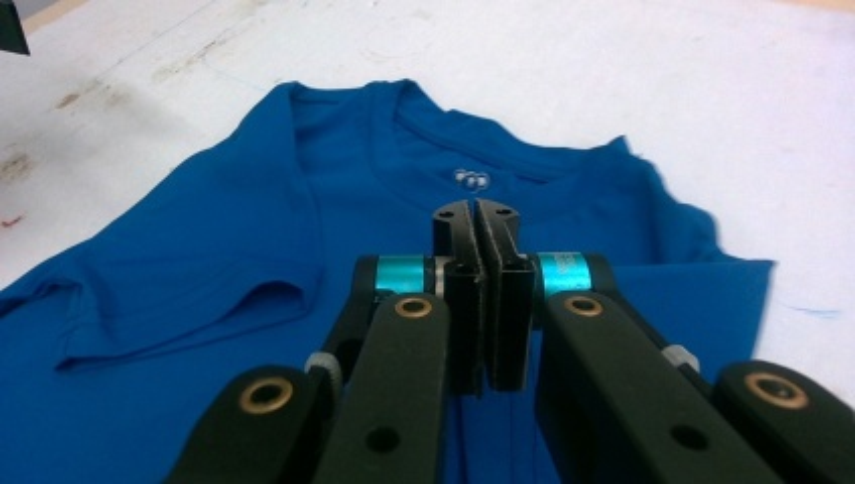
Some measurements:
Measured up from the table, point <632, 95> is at 0.000 metres.
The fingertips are 0.066 metres off the table.
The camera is 0.163 metres above the table.
